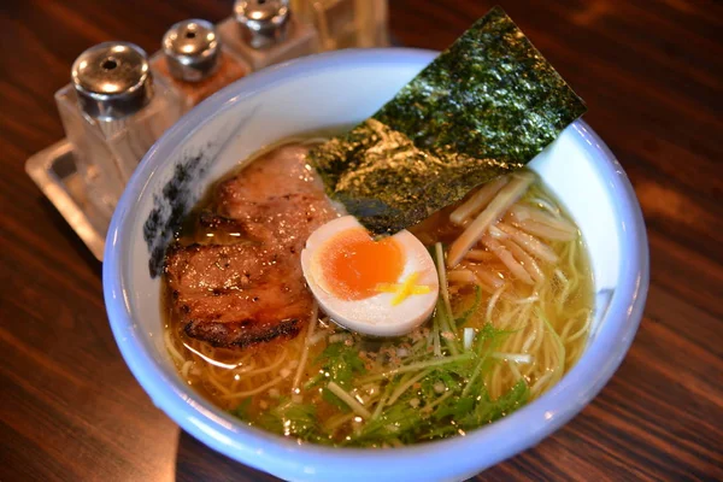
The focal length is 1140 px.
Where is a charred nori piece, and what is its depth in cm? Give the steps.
Position in the image: (448, 128)
Edge pixels: (338, 200), (550, 65)
Span in pixels = √((550 − 338)² + (200 − 65)²) = 251 px
Physical span ≈ 10.9 cm
Depth = focal length × physical span / span in pixels = 1140 × 10.9 / 251 = 49.5 cm
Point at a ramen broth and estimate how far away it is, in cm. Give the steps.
Position in the image: (431, 360)
Edge pixels: (211, 400), (591, 284)
Span in pixels = √((591 − 211)² + (400 − 284)²) = 397 px
Physical span ≈ 15.7 cm
Depth = focal length × physical span / span in pixels = 1140 × 15.7 / 397 = 45.1 cm
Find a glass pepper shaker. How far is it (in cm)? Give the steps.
Position in the image: (113, 117)
Edge pixels: (101, 213), (122, 42)
Span in pixels = √((122 − 101)² + (213 − 42)²) = 172 px
Physical span ≈ 7.9 cm
Depth = focal length × physical span / span in pixels = 1140 × 7.9 / 172 = 52.4 cm
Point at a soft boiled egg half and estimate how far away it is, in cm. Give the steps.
Position in the image: (370, 277)
Edge pixels: (304, 248), (434, 306)
Span in pixels = √((434 − 304)² + (306 − 248)²) = 142 px
Physical span ≈ 5.8 cm
Depth = focal length × physical span / span in pixels = 1140 × 5.8 / 142 = 46.6 cm
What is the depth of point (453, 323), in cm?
45.8
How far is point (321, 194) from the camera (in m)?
0.499
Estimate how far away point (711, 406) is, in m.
0.478
